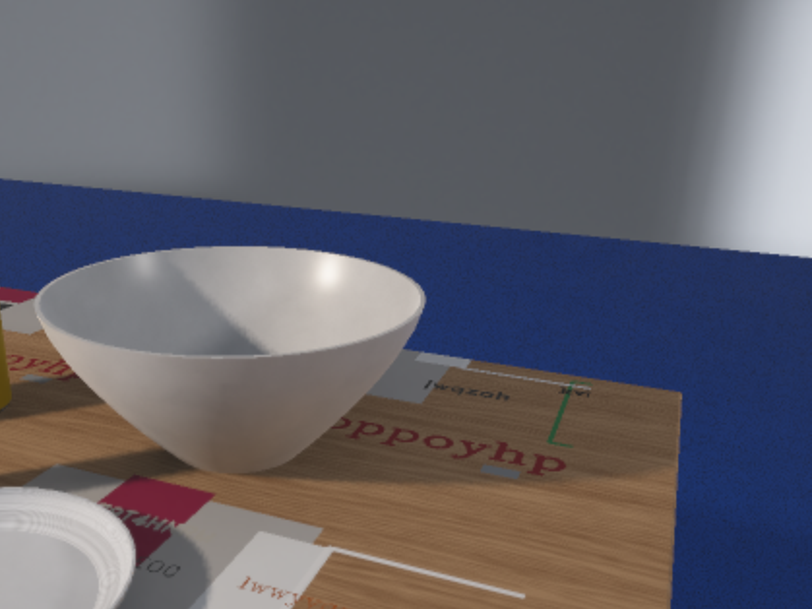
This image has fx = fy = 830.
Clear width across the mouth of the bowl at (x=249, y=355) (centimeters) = 23.1 cm
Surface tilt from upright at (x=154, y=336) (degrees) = 37°
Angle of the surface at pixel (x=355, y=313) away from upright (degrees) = 32°
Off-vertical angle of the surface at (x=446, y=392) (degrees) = 90°
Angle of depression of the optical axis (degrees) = 17°
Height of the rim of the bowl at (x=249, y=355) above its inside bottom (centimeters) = 9.7 cm
